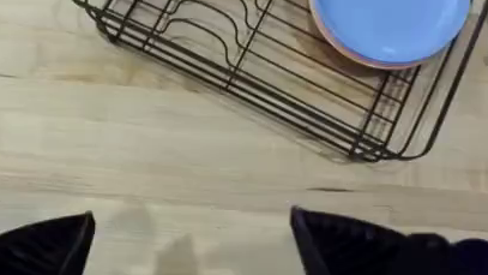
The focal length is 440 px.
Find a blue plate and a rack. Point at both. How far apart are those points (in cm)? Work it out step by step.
Blue plate: at (392, 12), depth ≈ 50.9 cm
Rack: at (217, 22), depth ≈ 54.2 cm
Gap across the image ≈ 20.1 cm
Depth gap = 54.2 − 50.9 = 3.3 cm
Total distance = √(gap across the image² + depth gap²) = √(20.1² + 3.3²) = 20.4 cm
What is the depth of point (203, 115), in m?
0.519
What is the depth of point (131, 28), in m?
0.526
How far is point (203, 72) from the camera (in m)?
0.528
